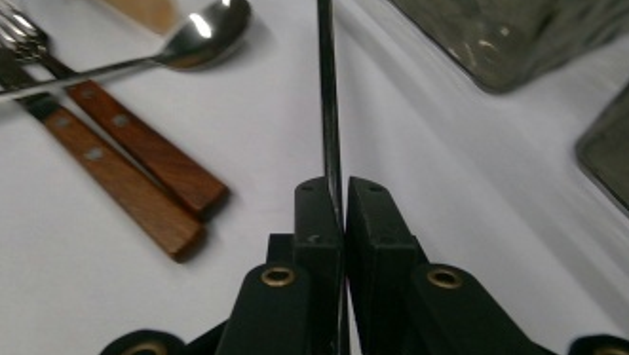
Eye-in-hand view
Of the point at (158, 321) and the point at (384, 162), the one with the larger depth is the point at (384, 162).
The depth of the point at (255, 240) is 15.0 cm.
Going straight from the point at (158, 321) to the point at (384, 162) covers 10.1 cm.
